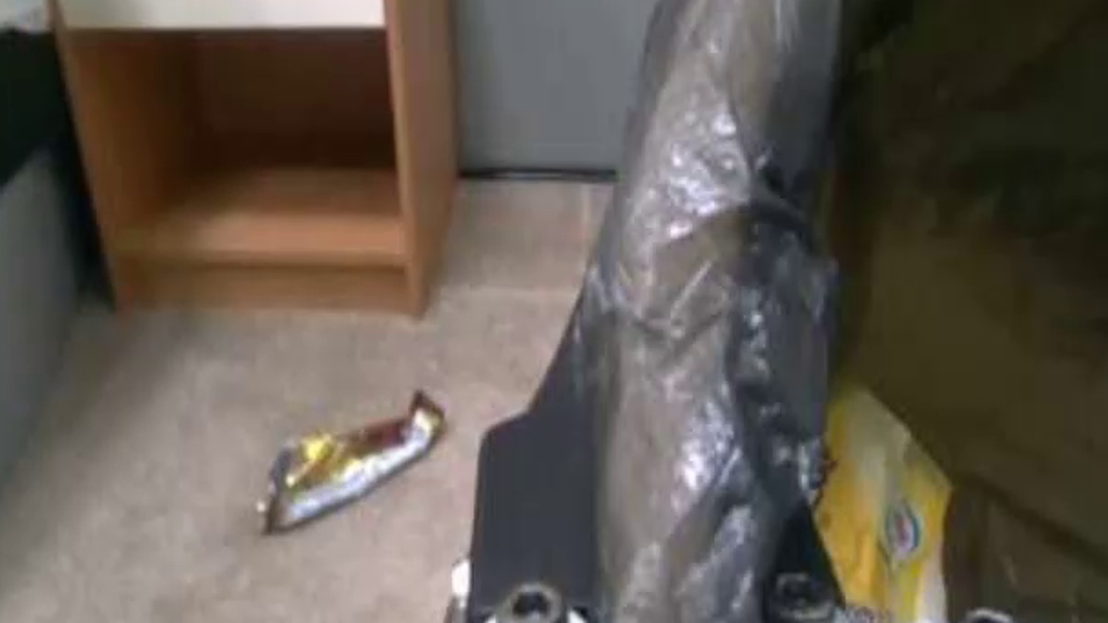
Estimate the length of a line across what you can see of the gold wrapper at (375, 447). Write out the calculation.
Physical size ~ 19.0 cm
Endpoints: (264, 499), (443, 416)
Size in pixels = sqrt((443 - 264)**2 + (499 - 416)**2) = 197 px
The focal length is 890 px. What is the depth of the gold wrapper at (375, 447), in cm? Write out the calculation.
Depth = focal length * physical size / size in pixels = 890 * 19.0 / 197 = 85.8 cm
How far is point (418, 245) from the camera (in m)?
1.05
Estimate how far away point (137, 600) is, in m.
0.78
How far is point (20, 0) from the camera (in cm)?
89.6
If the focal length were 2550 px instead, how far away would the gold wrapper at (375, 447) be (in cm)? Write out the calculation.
Depth = focal length * physical size / size in pixels = 2550 * 19.0 / 197 = 245.9 cm
